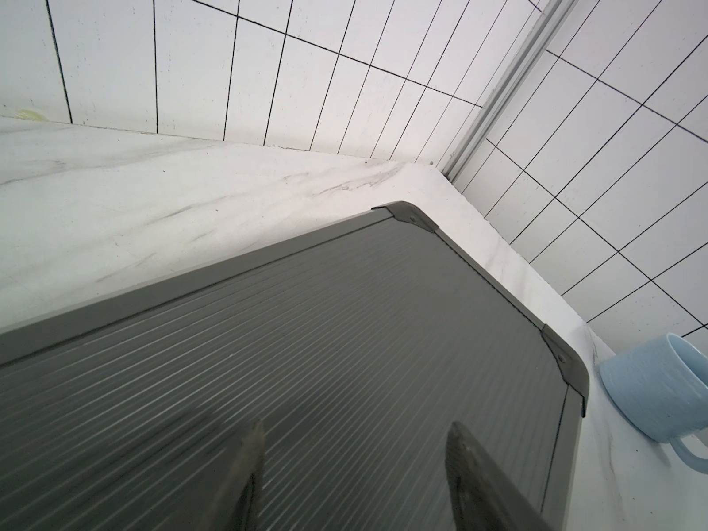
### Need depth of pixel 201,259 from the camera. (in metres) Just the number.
0.255

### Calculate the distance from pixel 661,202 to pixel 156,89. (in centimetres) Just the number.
71.9

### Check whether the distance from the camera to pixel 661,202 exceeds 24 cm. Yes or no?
yes

